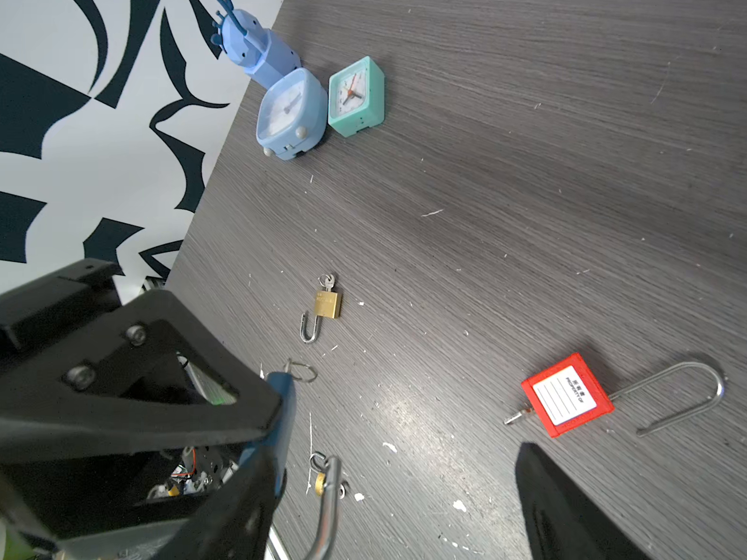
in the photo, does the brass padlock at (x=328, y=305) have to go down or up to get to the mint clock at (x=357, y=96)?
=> up
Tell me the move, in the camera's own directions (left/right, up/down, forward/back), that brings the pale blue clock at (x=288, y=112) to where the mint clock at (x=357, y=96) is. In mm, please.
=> right: 87mm, up: 0mm, back: 34mm
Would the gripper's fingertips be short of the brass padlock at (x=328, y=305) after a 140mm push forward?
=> yes
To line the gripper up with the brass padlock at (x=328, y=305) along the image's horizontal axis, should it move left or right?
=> left
